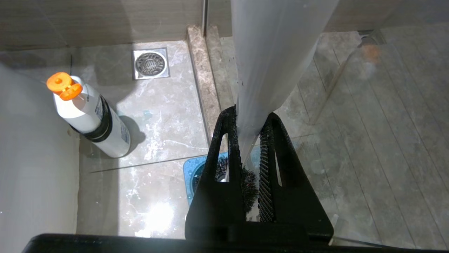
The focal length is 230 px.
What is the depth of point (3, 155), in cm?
30.4
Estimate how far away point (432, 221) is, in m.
0.572
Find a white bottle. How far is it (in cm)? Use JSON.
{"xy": [83, 108], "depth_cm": 33.7}
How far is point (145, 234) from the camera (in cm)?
49.0
